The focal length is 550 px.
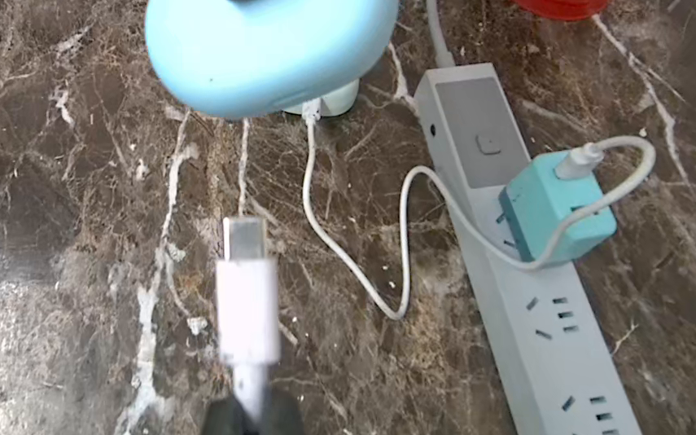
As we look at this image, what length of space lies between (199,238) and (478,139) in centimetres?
16.9

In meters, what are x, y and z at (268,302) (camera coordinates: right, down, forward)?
(-0.015, 0.013, 0.100)

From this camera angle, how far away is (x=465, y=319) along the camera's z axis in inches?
12.85

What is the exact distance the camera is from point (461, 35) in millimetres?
395

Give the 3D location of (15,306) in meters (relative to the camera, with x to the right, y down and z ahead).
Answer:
(-0.181, 0.046, 0.282)

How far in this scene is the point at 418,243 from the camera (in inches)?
13.25

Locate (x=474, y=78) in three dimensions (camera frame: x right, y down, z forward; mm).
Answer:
(75, -81, 344)

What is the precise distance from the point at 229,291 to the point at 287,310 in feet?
0.697

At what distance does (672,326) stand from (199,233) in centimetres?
26.3

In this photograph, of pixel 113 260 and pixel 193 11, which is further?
pixel 113 260

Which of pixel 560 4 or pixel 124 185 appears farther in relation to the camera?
pixel 560 4

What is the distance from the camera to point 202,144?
0.332 metres

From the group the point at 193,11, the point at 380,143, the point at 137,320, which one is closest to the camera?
the point at 193,11

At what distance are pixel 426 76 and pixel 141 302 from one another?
208mm

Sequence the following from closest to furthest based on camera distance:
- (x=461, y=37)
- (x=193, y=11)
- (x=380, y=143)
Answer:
(x=193, y=11), (x=380, y=143), (x=461, y=37)

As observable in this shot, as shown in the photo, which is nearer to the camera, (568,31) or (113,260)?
(113,260)

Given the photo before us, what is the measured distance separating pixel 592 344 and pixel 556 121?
14.2cm

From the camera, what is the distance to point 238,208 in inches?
12.73

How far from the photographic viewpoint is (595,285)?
34.7 centimetres

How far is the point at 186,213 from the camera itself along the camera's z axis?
1.037ft

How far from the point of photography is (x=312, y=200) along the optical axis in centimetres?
33.4

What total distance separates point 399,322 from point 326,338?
0.134ft

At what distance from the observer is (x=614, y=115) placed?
39.1 cm
